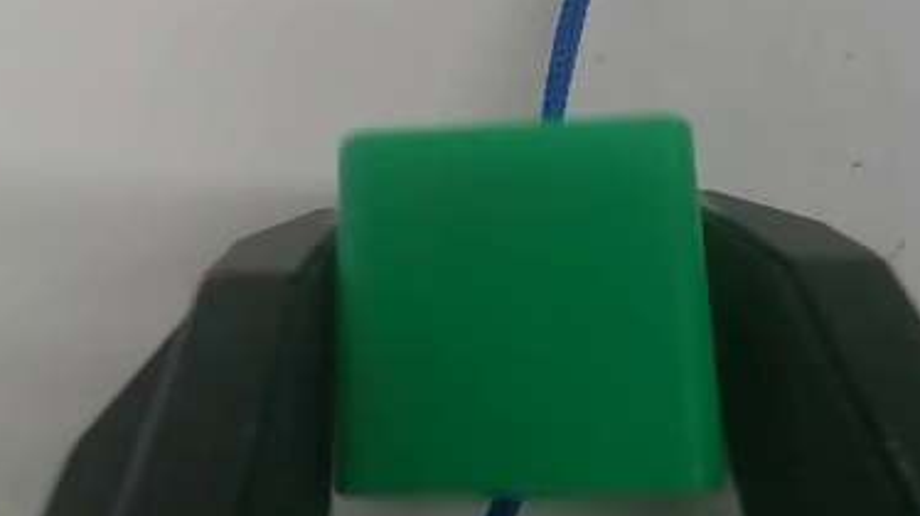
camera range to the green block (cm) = 8
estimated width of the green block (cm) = 3
